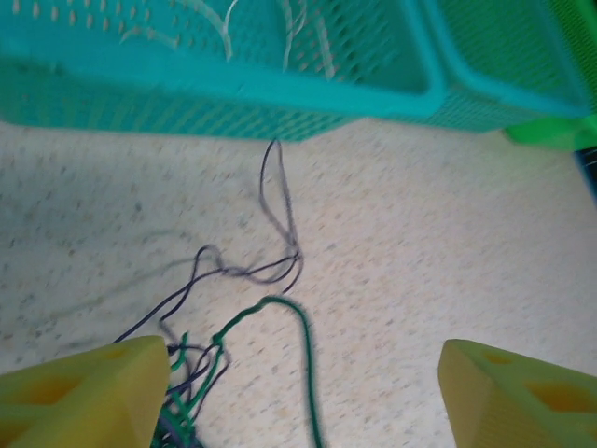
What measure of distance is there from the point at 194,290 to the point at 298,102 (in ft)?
0.398

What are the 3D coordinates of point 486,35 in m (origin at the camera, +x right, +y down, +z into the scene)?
(0.233, -0.232, 0.445)

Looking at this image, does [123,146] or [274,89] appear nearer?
[274,89]

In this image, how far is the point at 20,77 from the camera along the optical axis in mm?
130

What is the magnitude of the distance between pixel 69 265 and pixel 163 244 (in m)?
0.047

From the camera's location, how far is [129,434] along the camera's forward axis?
0.248 ft

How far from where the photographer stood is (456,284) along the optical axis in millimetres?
335

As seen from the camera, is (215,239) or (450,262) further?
(450,262)

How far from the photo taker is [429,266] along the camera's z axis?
1.060 ft

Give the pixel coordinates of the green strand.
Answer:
[306, 345]

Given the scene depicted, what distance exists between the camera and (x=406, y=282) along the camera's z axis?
302mm

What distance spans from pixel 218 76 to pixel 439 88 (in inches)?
5.71

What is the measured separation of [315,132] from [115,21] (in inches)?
5.78

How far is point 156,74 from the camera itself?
0.119m

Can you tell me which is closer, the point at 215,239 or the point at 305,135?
the point at 215,239

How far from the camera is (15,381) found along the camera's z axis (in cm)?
6.8

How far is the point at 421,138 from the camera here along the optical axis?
0.382 m

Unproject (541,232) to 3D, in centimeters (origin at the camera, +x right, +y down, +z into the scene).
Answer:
(31.0, 1.2, 45.9)
